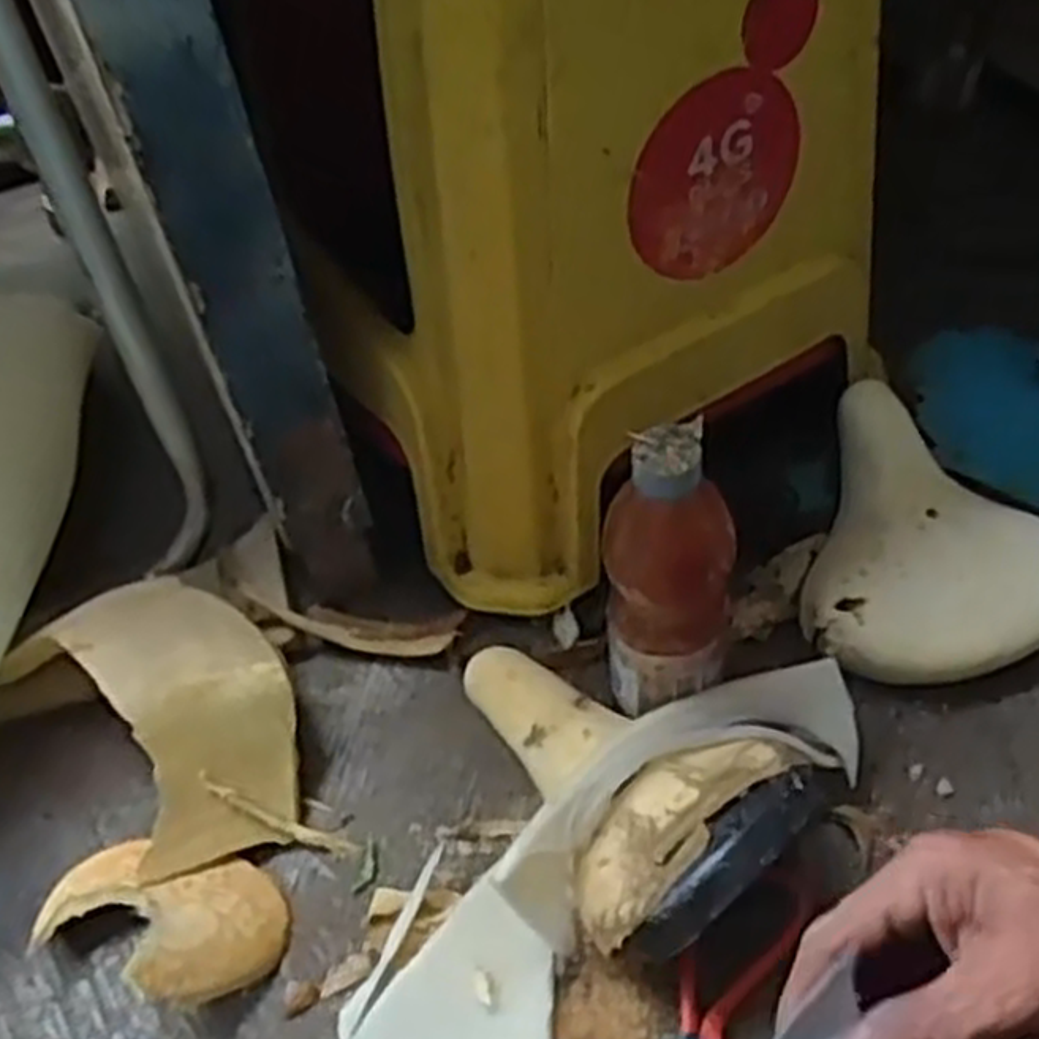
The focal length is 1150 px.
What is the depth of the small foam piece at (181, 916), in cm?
58.5
